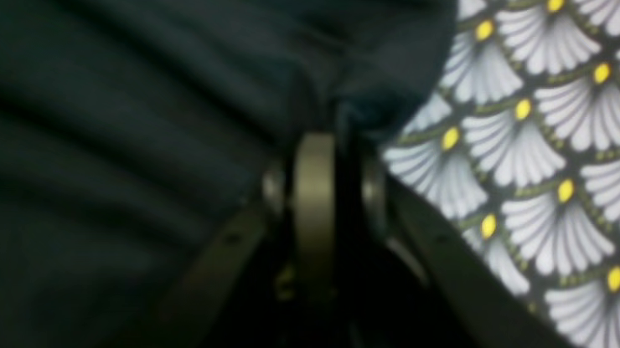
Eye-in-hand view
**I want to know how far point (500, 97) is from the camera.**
Approx. 14.0 centimeters

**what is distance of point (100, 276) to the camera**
Approx. 11.3 centimeters

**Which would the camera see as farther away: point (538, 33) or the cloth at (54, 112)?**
Point (538, 33)

